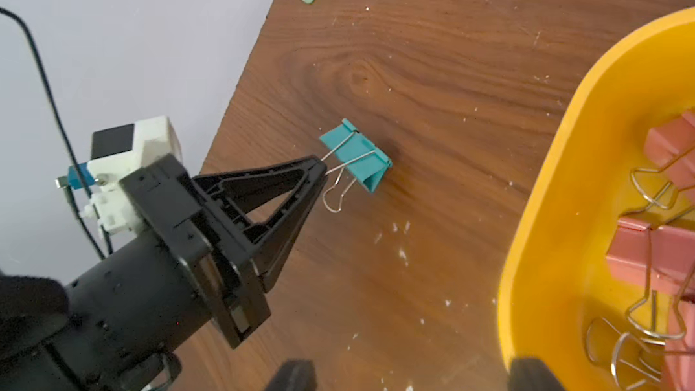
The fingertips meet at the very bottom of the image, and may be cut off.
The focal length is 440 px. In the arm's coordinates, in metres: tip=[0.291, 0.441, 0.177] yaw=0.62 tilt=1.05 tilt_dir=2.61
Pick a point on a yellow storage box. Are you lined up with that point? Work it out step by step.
Yellow storage box: at (550, 189)
Spot straight below the gripper: (567, 378)
Error right in the picture: about 0.014 m (measured parallel to the ground, though from here the point appears left of the landing spot)
Error up in the picture: about 0.068 m
Picture right, in the arm's axes = (cos(yaw), sin(yaw)) = (cos(0.62), sin(0.62)) = (0.814, 0.581)
Picture up, in the arm's axes = (-sin(yaw), cos(yaw)) = (-0.581, 0.814)
Move = error right * picture right + error up * picture up = 0.014 * (0.814, 0.581) + 0.068 * (-0.581, 0.814) = (-0.028, 0.063) m
Target = tip + move = (0.291, 0.441) + (-0.028, 0.063) = (0.263, 0.504) m
Length of the move = sqrt((-0.028)^2 + 0.063^2) = 0.069 m
Lined up (within 0.02 m)? 0.069 >= 0.02, so no
